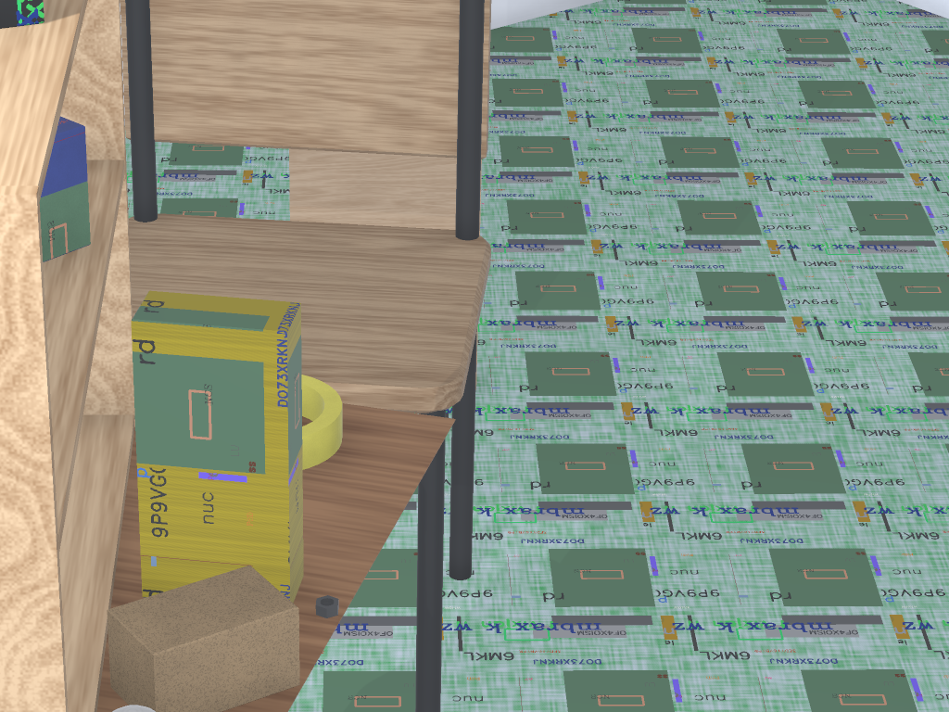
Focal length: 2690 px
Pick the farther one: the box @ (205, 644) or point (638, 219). Point (638, 219)
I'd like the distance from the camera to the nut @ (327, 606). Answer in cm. About 155 cm
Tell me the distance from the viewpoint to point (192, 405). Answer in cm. About 151 cm
